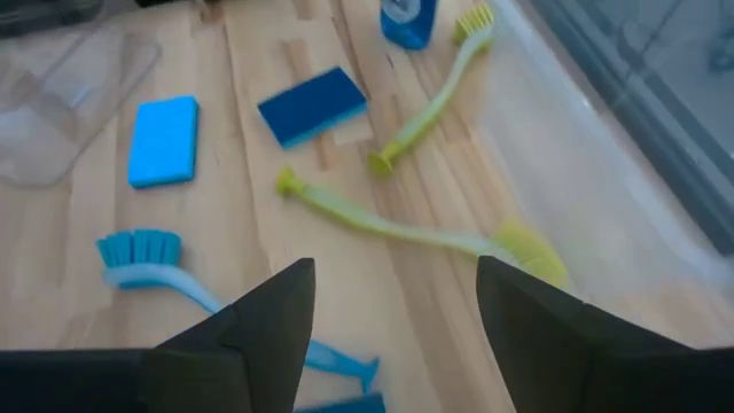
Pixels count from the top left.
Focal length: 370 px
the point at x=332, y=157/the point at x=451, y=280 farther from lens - the point at x=332, y=157
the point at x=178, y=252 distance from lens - 33.3 centimetres
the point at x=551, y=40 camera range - 44.1 centimetres
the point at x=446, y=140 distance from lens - 38.6 centimetres
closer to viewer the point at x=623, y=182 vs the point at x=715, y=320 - the point at x=715, y=320
